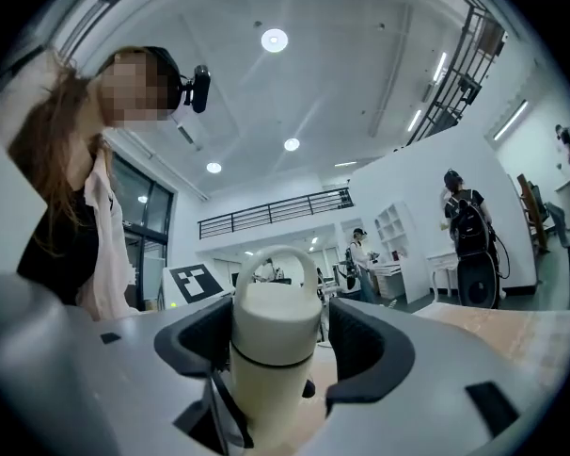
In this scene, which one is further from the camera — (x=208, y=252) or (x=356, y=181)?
(x=208, y=252)

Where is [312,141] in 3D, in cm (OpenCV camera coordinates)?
(113.2, -346.8, 516.4)

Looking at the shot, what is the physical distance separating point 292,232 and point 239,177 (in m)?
3.615

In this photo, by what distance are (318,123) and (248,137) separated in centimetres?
262.3

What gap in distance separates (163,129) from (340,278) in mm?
7142

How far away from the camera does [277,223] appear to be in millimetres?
4915

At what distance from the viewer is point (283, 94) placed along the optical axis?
346.4cm

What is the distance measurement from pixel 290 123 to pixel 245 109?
1.633 m

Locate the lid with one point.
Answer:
(275, 315)

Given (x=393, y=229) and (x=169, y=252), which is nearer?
(x=393, y=229)

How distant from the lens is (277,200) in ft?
17.578

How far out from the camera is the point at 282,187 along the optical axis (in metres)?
5.584

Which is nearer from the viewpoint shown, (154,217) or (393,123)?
(154,217)

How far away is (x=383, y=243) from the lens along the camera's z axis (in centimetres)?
316.0

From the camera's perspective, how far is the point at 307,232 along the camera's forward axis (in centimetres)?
496.1

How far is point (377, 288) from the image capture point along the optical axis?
9.709 ft

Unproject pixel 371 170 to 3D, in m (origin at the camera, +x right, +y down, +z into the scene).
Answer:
(2.213, -1.479, 3.187)

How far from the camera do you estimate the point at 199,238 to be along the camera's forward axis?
17.648 ft
